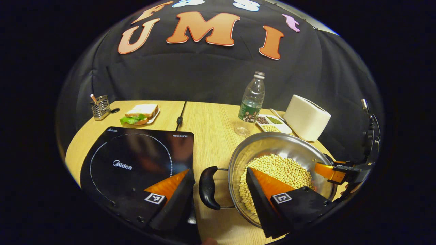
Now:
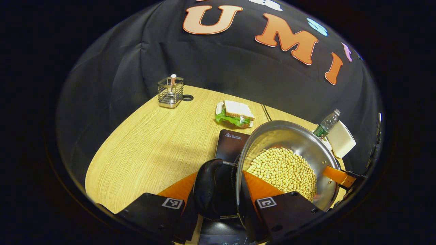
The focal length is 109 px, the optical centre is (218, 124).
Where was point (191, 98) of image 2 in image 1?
[118, 109]
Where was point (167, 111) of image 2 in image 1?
[98, 123]
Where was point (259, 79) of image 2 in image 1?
[179, 77]
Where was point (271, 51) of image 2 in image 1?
[186, 47]
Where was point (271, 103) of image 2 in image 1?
[202, 99]
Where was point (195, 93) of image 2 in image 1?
[123, 105]
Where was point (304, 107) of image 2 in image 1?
hidden
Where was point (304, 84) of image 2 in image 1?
[235, 67]
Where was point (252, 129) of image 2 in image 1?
[152, 125]
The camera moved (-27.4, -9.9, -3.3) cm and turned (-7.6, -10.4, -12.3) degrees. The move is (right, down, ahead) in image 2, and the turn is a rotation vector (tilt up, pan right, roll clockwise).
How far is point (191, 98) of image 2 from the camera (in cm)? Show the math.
Match in image 1: (118, 109)
Lens distortion: too large to triangulate
Depth by eye ≈ 45.7 cm
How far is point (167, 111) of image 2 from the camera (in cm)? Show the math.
Match in image 1: (98, 123)
Lens distortion: too large to triangulate
Depth by eye ≈ 35.8 cm
